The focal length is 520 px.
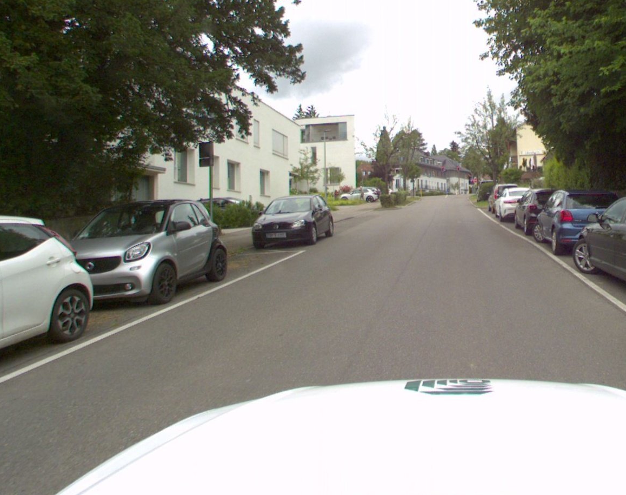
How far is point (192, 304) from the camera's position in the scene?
26.2 ft

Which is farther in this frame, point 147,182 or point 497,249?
point 147,182

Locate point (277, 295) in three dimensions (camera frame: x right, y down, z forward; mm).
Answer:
(-423, 665, 8140)

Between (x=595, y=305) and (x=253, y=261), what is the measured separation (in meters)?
7.97

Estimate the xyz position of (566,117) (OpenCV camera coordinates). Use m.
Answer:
(8.00, -3.98, 14.95)

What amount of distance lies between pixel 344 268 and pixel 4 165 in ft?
24.9

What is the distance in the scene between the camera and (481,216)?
24.1 m

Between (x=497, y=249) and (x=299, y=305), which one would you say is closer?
(x=299, y=305)

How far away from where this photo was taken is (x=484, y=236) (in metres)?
14.8

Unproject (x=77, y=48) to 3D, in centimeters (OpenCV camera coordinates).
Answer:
(-361, -317, 920)

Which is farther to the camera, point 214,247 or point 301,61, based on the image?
point 301,61

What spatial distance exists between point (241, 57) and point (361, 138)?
26.5m

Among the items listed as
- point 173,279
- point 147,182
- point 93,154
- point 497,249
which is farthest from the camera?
point 147,182

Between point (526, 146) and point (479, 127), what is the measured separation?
105 feet

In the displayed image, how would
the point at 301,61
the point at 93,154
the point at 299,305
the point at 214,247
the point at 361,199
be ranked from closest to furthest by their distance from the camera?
the point at 299,305 → the point at 214,247 → the point at 301,61 → the point at 93,154 → the point at 361,199

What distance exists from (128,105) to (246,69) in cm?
322

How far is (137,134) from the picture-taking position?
52.2ft

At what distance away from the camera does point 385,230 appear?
18.8 metres

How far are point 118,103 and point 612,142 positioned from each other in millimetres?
14576

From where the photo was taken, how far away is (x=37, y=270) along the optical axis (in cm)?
632

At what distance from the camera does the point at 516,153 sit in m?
66.4

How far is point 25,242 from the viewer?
6246 mm

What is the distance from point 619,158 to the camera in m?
16.2
